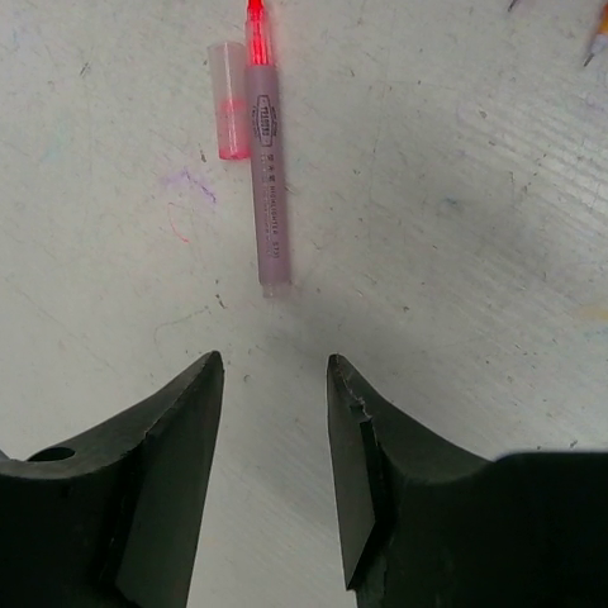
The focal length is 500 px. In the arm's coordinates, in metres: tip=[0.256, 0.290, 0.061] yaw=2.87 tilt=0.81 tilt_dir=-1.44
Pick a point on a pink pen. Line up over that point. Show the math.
Pink pen: pixel (270, 190)
Where the gripper would land: (321, 338)
Offset right in the picture ≈ -0.015 m
Offset up in the picture ≈ 0.054 m
Picture right, in the arm's axes = (cos(yaw), sin(yaw)) = (cos(2.87), sin(2.87)) = (-0.963, 0.268)
Picture up, in the arm's axes = (-sin(yaw), cos(yaw)) = (-0.268, -0.963)
Move = offset right × picture right + offset up × picture up = -0.015 × (-0.963, 0.268) + 0.054 × (-0.268, -0.963) = (0.000, -0.056) m
Target = tip + move = (0.256, 0.290) + (0.000, -0.056) = (0.256, 0.234) m
Distance to move = √(0.000² + (-0.056)²) = 0.056 m
Lined up before the move (within 0.02 m)? 0.056 ≥ 0.02, so no
